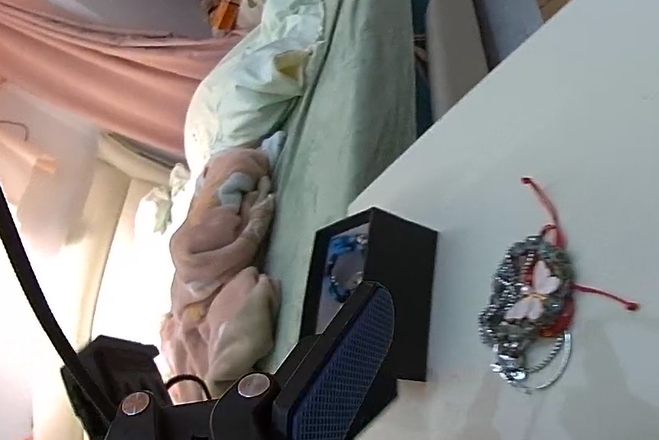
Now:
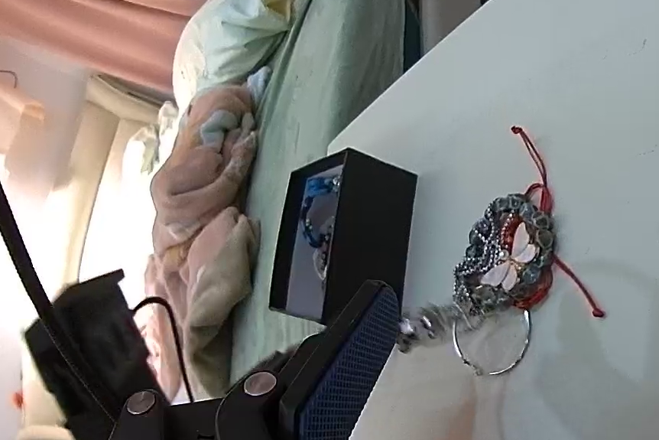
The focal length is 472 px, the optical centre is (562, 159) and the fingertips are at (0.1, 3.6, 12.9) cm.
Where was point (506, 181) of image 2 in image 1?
[521, 231]
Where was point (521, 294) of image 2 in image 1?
[547, 323]
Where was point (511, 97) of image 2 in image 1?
[526, 152]
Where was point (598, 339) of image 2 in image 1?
[621, 368]
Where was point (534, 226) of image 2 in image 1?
[552, 260]
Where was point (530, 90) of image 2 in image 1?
[542, 145]
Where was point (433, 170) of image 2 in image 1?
[454, 226]
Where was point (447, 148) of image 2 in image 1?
[466, 204]
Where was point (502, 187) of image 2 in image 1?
[519, 235]
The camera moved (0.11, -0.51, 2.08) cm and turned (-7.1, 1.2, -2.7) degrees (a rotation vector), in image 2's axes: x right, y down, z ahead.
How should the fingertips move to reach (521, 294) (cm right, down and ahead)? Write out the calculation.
Match in image 1: (547, 323)
Lens distortion: too large to triangulate
Estimated depth ≈ 22.7 cm
Right of the camera ≈ -2.0 cm
Down from the camera ≈ 6.7 cm
From the fingertips = (right, down, depth) - fingertips = (-2.0, 6.7, 22.7) - (0.1, 3.6, 12.9) = (-2.1, 3.1, 9.8) cm
Would closing now pinch that exact spot? no
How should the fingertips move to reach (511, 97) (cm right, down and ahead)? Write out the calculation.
Match in image 1: (526, 152)
Lens distortion: small
Without the rotation = (526, 152) rotated by (7.1, -1.2, 2.7) degrees = (517, 91)
Parallax in x = 517 - 511 = 6 px, too small to triangulate
Estimated depth ≈ 28.5 cm
Right of the camera = (x - centre x) × depth / focal length = (511 - 562) × 28.5 / 472 = -3.1 cm
Down from the camera = (y - centre y) × depth / focal length = (97 - 159) × 28.5 / 472 = -3.7 cm
From the fingertips = (right, down, depth) - fingertips = (-3.1, -3.7, 28.5) - (0.1, 3.6, 12.9) = (-3.2, -7.3, 15.6) cm
Would closing now pinch that exact spot? no
